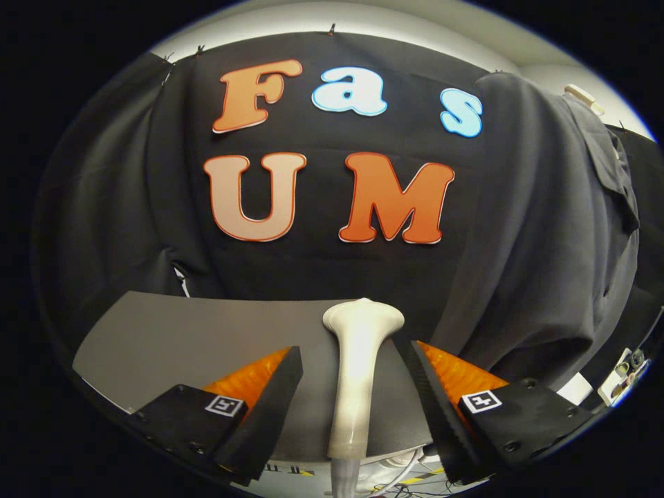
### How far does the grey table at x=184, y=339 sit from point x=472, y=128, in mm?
1089 millimeters

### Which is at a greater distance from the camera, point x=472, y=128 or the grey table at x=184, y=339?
Point x=472, y=128

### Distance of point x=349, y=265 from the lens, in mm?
778 millimeters

